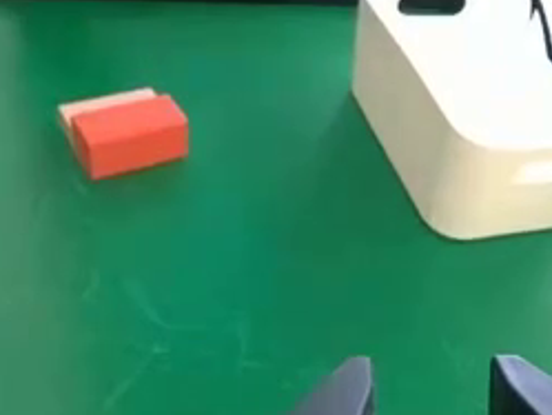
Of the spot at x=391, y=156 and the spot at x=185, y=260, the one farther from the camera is the spot at x=391, y=156.
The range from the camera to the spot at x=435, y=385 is 37 cm.
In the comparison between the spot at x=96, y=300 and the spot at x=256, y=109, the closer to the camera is the spot at x=96, y=300.
